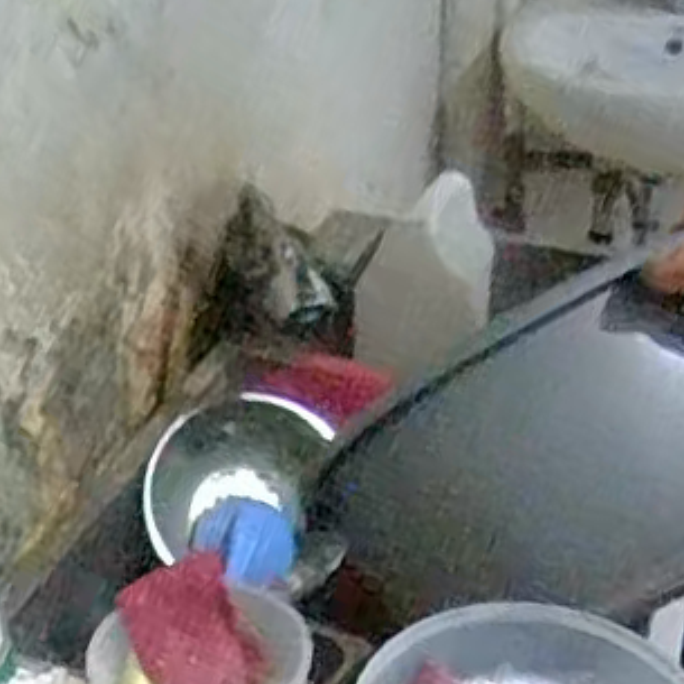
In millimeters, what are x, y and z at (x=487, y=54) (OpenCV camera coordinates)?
(260, -516, 2348)

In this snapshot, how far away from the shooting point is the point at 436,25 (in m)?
2.32

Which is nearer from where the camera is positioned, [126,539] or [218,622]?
[218,622]

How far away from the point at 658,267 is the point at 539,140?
5.710 ft

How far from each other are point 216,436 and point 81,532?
0.18 meters

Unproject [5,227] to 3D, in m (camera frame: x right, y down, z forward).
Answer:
(-0.262, -0.089, 0.970)

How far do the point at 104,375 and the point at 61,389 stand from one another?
91 millimetres

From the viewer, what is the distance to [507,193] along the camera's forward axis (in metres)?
2.54

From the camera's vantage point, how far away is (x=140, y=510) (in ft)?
3.91

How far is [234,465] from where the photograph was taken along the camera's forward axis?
1258mm

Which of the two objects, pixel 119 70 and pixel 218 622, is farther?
pixel 119 70

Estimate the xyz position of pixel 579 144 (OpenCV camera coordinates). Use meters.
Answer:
(0.428, -0.354, 2.349)

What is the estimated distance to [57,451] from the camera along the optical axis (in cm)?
108.4

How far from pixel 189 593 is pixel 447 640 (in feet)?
0.59

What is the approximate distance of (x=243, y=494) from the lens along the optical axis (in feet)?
4.17

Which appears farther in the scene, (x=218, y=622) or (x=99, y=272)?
(x=99, y=272)

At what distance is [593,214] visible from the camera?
8.129 feet

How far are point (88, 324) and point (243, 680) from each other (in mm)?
487

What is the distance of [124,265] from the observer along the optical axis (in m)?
1.21

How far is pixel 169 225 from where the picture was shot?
130.5cm

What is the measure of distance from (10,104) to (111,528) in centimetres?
41.5
